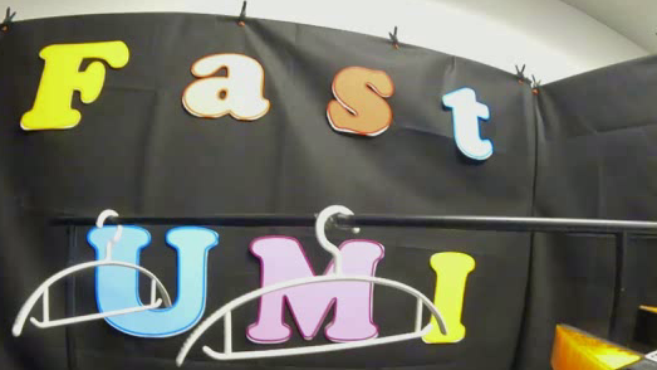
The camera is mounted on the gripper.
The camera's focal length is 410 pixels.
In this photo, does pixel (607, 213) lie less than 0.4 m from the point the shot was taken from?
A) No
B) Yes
A) No
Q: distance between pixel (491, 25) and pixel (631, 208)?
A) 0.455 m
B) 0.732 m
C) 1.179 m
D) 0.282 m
C) 1.179 m
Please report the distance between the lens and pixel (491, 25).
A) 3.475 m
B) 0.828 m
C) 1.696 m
C) 1.696 m
